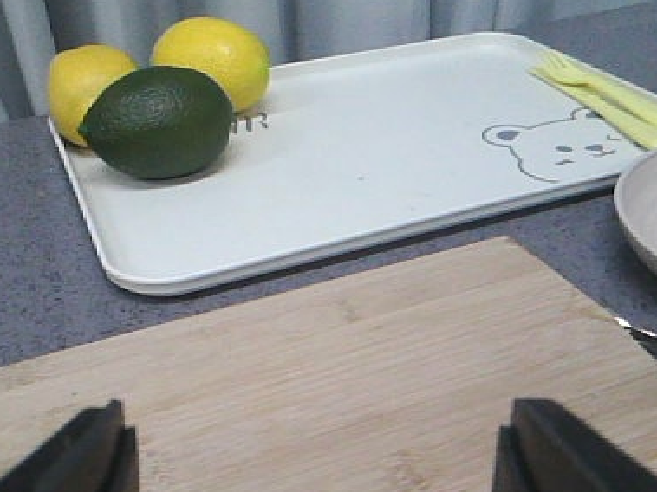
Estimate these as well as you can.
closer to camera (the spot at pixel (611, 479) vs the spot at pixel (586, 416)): the spot at pixel (611, 479)
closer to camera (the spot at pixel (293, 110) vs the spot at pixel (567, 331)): the spot at pixel (567, 331)
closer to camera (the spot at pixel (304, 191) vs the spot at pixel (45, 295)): the spot at pixel (45, 295)
